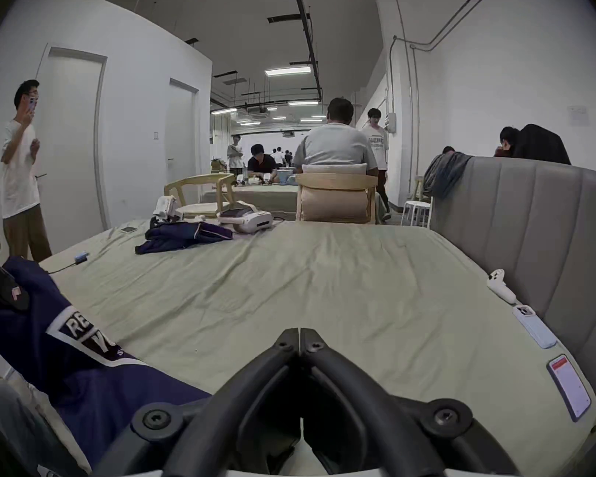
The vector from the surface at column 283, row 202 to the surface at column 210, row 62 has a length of 11.8 ft.
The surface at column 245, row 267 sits 1.9 ft from the camera.
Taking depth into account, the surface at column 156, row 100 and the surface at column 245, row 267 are 10.0 ft apart.
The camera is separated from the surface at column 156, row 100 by 6.7 ft.
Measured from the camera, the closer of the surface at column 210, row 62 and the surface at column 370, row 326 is the surface at column 370, row 326.
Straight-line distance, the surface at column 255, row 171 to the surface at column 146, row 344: 10.7 ft.
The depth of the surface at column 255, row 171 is 10.7 ft.
